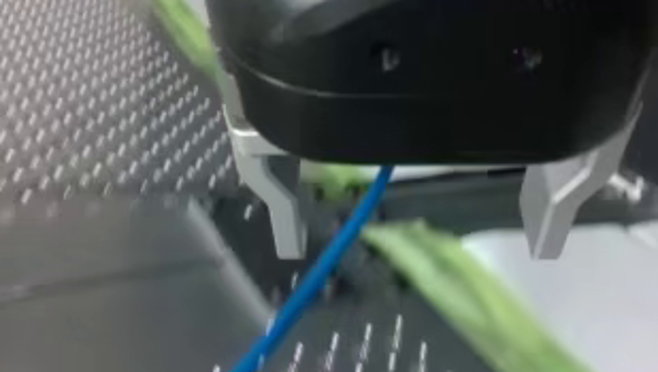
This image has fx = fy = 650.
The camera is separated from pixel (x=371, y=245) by 0.376 m.
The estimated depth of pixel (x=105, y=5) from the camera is 0.602 m.
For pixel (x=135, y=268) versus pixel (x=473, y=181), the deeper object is pixel (x=473, y=181).
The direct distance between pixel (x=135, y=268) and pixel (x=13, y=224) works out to 0.062 m.
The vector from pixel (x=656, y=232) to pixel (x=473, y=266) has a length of 0.195 m.
